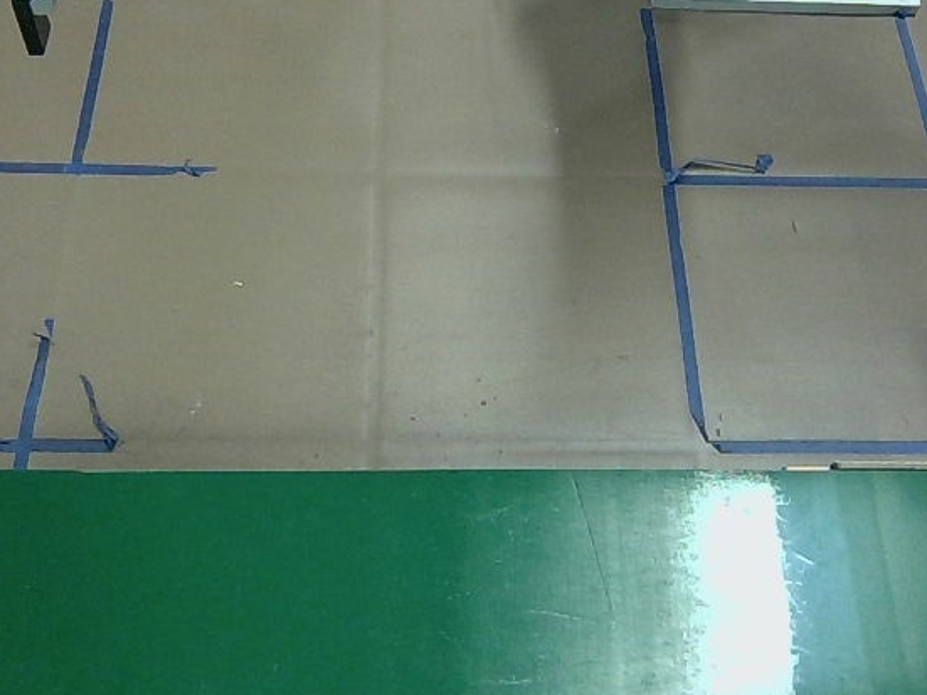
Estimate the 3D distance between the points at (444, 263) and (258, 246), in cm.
15.0
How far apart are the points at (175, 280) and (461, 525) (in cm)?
31.4
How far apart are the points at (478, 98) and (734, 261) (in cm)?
26.2
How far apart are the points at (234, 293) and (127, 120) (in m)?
0.20
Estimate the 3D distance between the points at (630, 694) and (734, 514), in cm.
13.7
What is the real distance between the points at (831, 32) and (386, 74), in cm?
41.4
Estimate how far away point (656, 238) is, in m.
0.95
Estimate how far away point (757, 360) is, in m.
0.91
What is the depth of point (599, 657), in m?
0.72
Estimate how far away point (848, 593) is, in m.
0.75
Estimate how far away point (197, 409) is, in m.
0.86
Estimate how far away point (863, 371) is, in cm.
90.5
